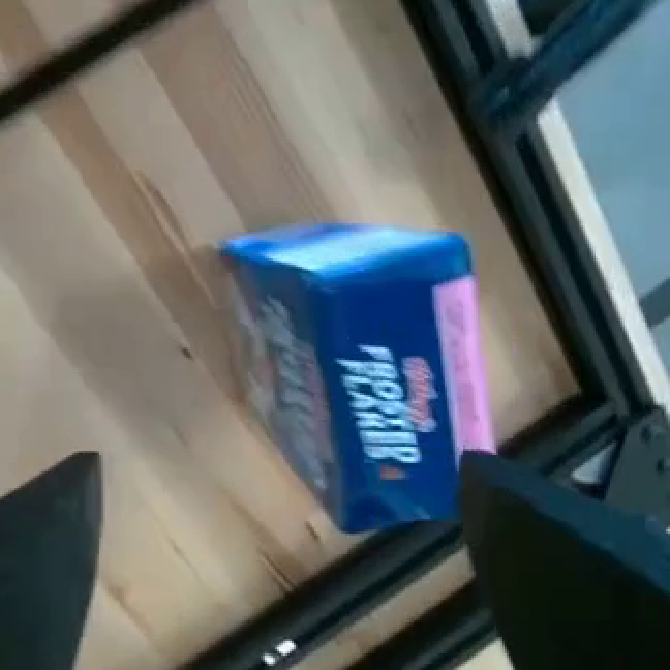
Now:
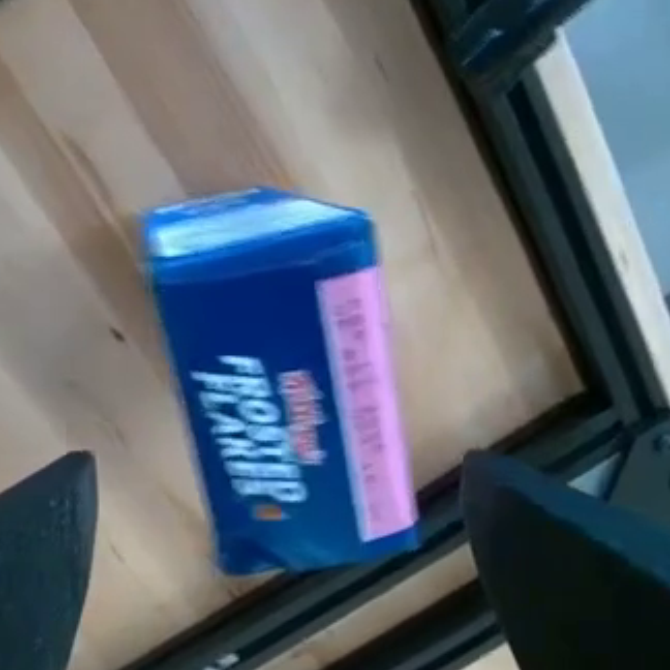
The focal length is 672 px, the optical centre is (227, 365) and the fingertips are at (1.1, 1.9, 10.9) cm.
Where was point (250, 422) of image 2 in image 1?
[381, 398]
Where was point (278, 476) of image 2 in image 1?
[400, 442]
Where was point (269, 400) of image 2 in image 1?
[395, 380]
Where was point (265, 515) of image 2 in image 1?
[388, 475]
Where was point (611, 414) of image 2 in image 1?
[606, 410]
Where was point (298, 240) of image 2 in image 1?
[418, 256]
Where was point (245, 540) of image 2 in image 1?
[368, 499]
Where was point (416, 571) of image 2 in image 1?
[448, 557]
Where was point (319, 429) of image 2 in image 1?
[431, 403]
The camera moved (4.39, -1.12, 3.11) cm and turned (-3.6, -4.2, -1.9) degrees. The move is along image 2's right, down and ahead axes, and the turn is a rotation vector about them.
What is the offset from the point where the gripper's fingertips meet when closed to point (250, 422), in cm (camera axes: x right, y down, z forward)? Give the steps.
In image 1: (381, 398)
Lens distortion: small
Corrected for the turn = (381, 398) rotated by (3.6, 4.2, 1.9) degrees = (433, 362)
Disparity in x = 433 − 250 = 183 px
Pixels from centre = 433 − 227 = 206 px
Depth = (focal length × move right − pixels from centre × move ahead) / disparity = (672 × 4.39 − 206 × 3.11) / 183 = (2950.08 − 640.66) / 183 = 2309.42 / 183 = 12.6 cm
Right of the camera = (x − centre x) × depth / focal length = (250 − 227) × 12.6 / 672 = 0.4 cm
Down from the camera = (y − centre y) × depth / focal length = (422 − 365) × 12.6 / 672 = 1.1 cm
Offset = (right, down, depth) − fingertips = (0.4, 1.1, 12.6) − (1.1, 1.9, 10.9) = (-0.7, -0.8, 1.7) cm
Between the fingers? no
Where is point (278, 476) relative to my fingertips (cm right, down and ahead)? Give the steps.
In image 1: (400, 442)
Lens distortion: small
Corrected for the turn = (400, 442) rotated by (3.6, 4.2, 1.9) degrees = (450, 407)
Disparity in x = 450 − 278 = 172 px
Pixels from centre = 450 − 227 = 223 px
Depth = (focal length × move right − pixels from centre × move ahead) / disparity = (672 × 4.39 − 223 × 3.11) / 172 = (2950.08 − 693.53) / 172 = 2256.55 / 172 = 13.1 cm
Right of the camera = (x − centre x) × depth / focal length = (278 − 227) × 13.1 / 672 = 1.0 cm
Down from the camera = (y − centre y) × depth / focal length = (476 − 365) × 13.1 / 672 = 2.2 cm
Offset = (right, down, depth) − fingertips = (1.0, 2.2, 13.1) − (1.1, 1.9, 10.9) = (-0.1, 0.3, 2.2) cm
Between the fingers? no
